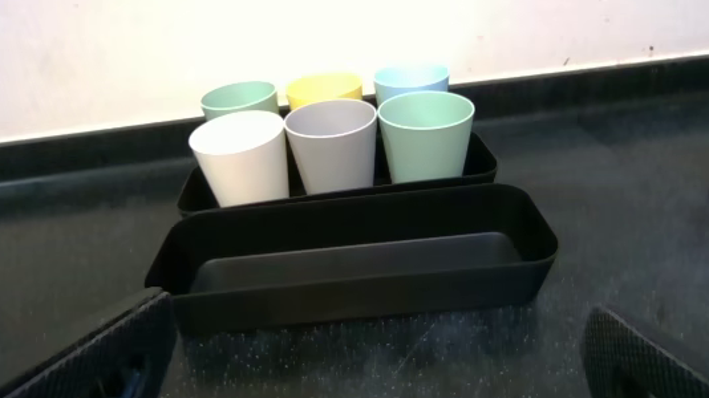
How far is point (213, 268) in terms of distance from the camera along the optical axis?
0.340 meters

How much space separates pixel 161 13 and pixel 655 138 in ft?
1.678

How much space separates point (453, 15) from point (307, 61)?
159 millimetres

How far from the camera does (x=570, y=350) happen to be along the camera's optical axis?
0.249m

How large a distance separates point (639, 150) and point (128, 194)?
1.708 ft

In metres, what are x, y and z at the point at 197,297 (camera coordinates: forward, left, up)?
(0.261, 0.095, -0.060)

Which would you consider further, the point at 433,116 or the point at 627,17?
the point at 627,17

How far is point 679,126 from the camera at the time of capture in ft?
1.469

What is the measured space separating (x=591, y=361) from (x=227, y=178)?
28.5 cm

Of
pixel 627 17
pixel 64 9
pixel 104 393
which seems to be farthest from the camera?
pixel 627 17

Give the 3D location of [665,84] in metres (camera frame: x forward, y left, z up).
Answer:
(0.494, -0.364, 0.134)

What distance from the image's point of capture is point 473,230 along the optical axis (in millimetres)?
334

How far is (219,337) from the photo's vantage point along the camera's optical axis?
0.934 ft

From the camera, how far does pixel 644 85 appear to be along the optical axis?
0.492 metres

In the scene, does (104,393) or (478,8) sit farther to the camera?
(478,8)

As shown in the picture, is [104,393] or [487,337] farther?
[487,337]

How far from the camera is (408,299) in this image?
27.3 cm

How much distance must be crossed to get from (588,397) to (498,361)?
0.047 m

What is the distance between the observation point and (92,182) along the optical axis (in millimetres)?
479

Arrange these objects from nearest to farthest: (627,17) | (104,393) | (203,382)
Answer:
1. (104,393)
2. (203,382)
3. (627,17)

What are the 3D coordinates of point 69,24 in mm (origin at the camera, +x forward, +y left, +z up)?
(423, 284, 174)

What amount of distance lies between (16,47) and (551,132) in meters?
0.562

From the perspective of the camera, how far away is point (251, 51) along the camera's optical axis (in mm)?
440
